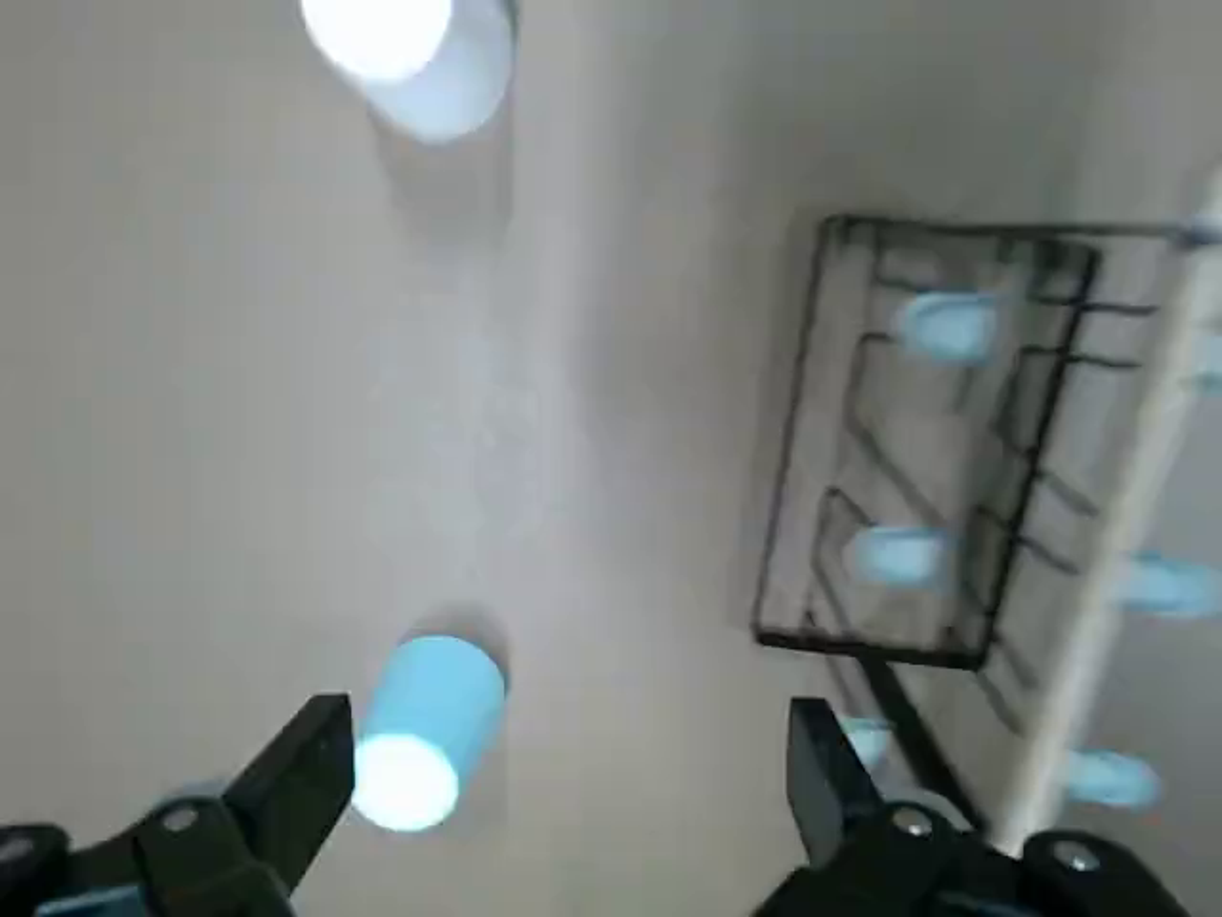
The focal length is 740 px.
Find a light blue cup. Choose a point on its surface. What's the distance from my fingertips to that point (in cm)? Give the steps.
Where the fingertips would meet: at (575, 709), depth ≈ 15.6 cm
Light blue cup: at (434, 715), depth ≈ 36.5 cm
Ahead = object depth − fingertip depth = 36.5 − 15.6 = 20.9 cm
Right of the fingertips ≈ -8.1 cm
Down from the fingertips ≈ 7.1 cm
Distance = √(ahead² + right² + down²) = √(20.9² + (-8.1)² + 7.1²) = 23.5 cm
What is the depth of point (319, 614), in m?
0.42
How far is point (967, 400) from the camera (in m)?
0.38
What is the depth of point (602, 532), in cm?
40.5
